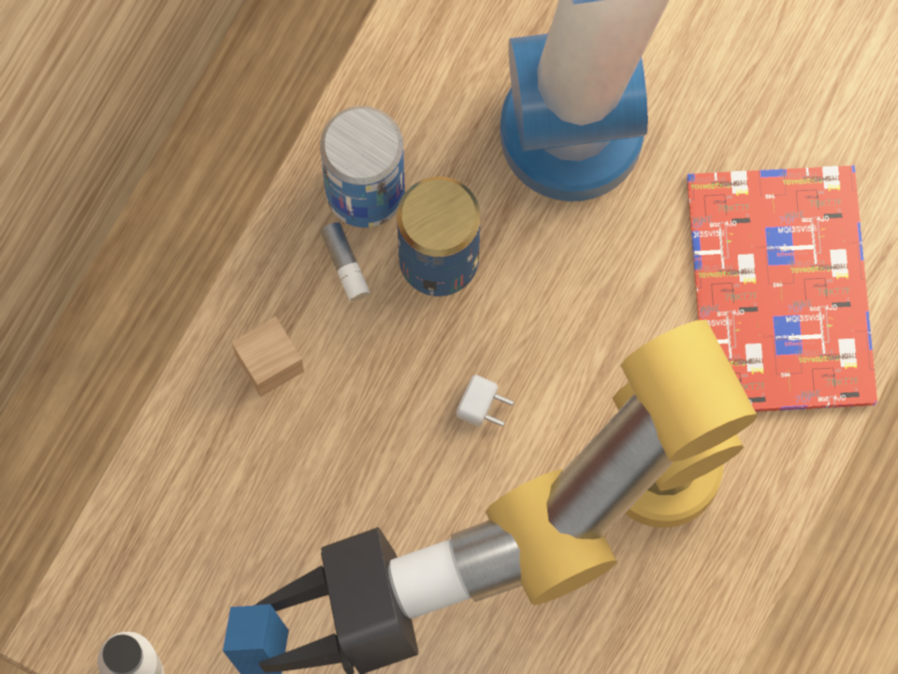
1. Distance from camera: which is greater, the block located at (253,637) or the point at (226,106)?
the point at (226,106)
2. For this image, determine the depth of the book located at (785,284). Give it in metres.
2.42 metres
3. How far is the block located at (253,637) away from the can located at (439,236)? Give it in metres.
0.35 metres
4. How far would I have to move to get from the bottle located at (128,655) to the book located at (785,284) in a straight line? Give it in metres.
0.62 metres
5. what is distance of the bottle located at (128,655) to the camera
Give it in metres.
2.24 metres
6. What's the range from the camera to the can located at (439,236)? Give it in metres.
2.31 metres
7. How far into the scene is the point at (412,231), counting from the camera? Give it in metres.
2.31 metres
